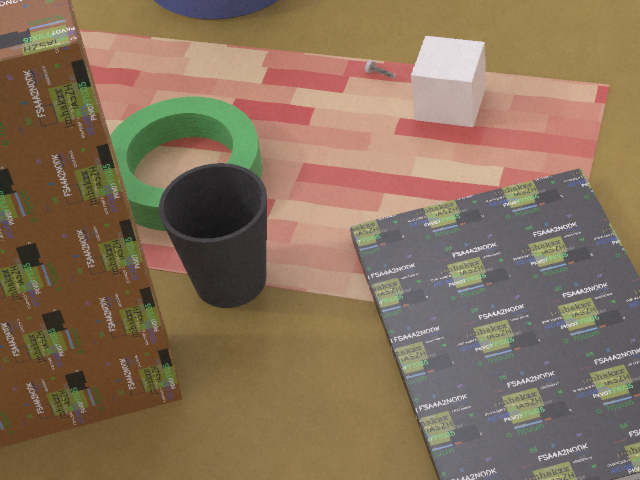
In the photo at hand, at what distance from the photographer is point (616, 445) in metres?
0.837

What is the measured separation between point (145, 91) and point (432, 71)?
0.746 feet

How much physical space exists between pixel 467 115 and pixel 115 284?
1.078ft

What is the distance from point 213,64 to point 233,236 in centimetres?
26.5

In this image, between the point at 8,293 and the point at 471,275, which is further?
the point at 471,275

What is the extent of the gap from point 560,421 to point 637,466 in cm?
5.2

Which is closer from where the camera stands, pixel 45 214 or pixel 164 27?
pixel 45 214

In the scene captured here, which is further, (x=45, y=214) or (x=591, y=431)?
(x=591, y=431)

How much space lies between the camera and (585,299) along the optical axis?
912 millimetres

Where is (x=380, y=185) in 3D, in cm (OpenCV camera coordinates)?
(4.2, -3.8, 101.3)

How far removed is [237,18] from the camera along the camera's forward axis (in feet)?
3.790

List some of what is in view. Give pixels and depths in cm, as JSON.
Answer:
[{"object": "block", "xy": [449, 81], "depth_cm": 101.6}]

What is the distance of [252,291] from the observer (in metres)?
0.948

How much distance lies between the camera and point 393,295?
0.930 metres

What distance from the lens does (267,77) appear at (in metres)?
1.102

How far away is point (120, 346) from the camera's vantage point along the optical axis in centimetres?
85.7

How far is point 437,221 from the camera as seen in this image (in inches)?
38.16

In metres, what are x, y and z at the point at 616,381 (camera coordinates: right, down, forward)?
(0.176, 0.084, 0.867)
